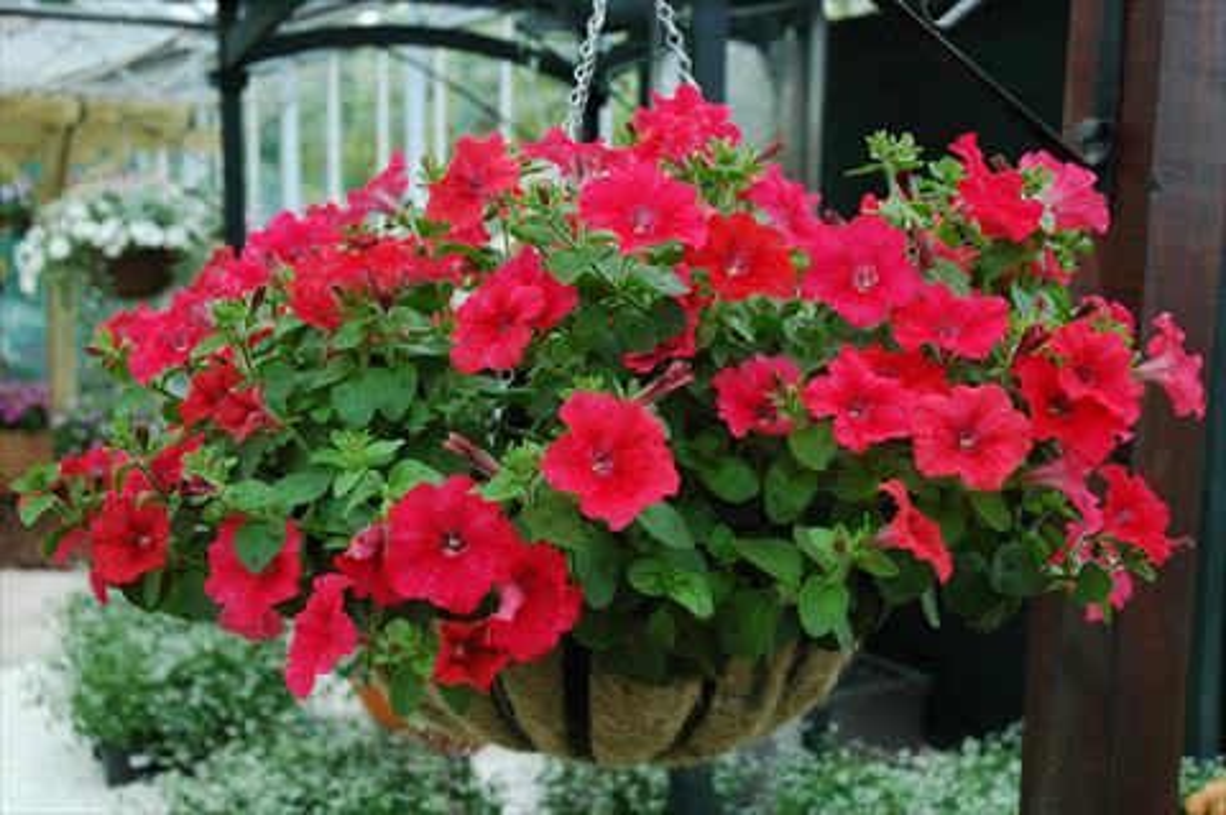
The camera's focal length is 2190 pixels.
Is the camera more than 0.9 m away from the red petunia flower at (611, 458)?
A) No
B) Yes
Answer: B
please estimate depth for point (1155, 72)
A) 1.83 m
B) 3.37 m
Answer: A
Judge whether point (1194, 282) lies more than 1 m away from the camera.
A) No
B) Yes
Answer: B
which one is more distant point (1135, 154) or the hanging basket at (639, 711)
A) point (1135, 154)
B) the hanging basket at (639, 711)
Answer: A
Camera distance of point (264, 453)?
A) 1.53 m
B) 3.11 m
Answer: A
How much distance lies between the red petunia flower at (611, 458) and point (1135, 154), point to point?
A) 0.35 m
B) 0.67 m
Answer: B
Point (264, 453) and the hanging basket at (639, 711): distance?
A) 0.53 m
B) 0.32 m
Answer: B
